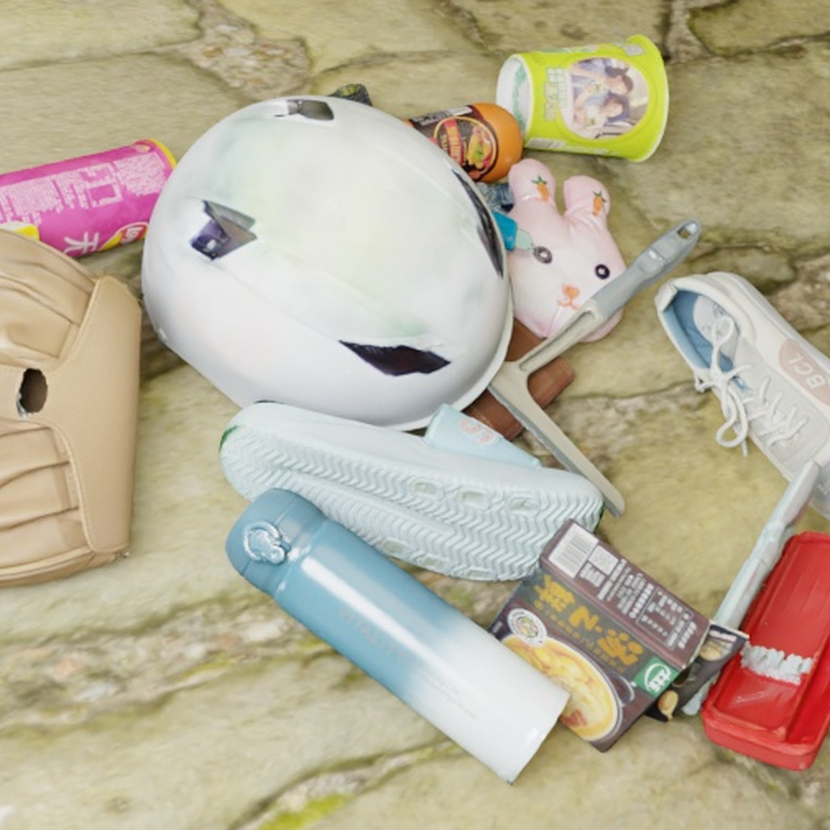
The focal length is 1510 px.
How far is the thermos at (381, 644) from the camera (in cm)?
89.9
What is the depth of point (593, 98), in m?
1.258
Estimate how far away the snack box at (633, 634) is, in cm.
91.1
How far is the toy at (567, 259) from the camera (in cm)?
118.1
